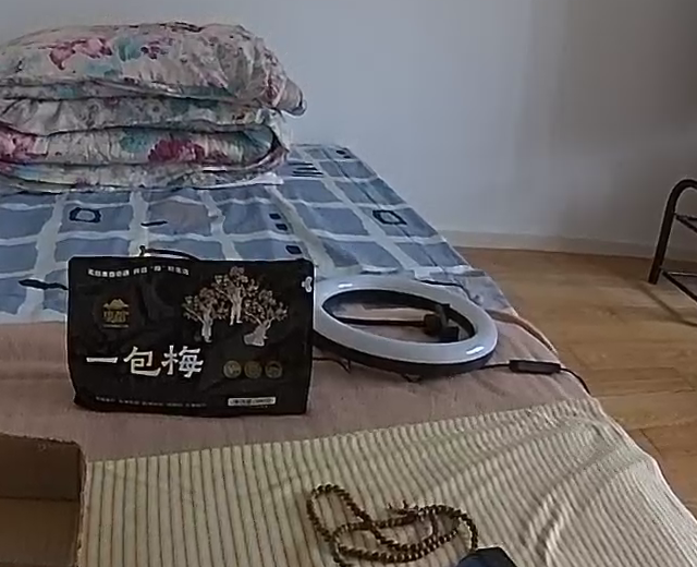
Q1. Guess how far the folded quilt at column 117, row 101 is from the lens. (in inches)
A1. That's 49 in.

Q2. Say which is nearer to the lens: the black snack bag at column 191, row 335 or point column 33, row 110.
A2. Pretty sure it's the black snack bag at column 191, row 335.

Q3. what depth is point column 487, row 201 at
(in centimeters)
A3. 213 cm.

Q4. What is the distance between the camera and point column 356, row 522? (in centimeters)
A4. Somewhere near 53 cm.

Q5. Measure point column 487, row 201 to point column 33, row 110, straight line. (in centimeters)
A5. I get 141 cm.

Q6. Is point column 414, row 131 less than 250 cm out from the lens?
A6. Yes

